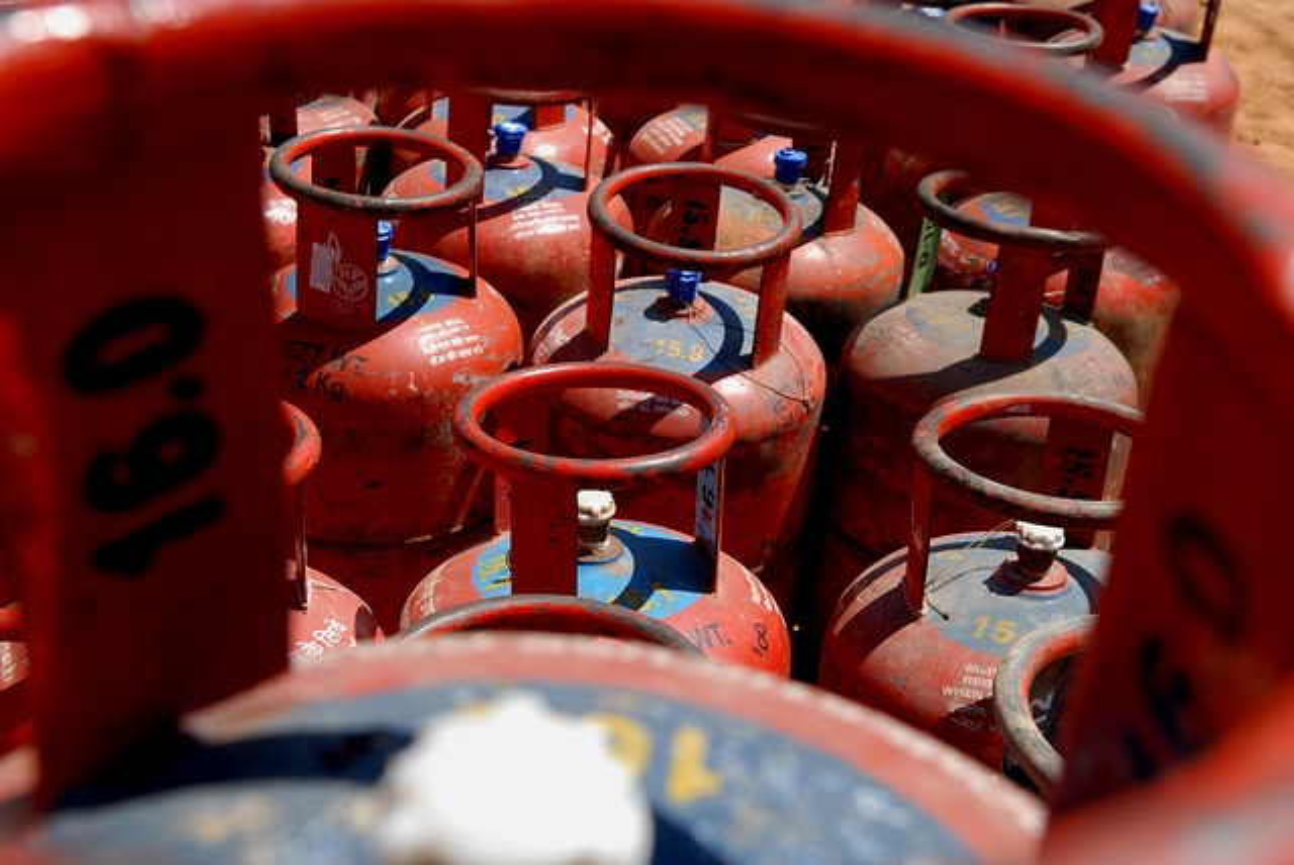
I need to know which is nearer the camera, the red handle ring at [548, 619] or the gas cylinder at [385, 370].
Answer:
Comparing how far the red handle ring at [548, 619] and the gas cylinder at [385, 370] are from the camera, the nearer is the red handle ring.
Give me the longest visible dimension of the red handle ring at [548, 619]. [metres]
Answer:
A ruler laid along the red handle ring at [548, 619] would read about 0.22 m.
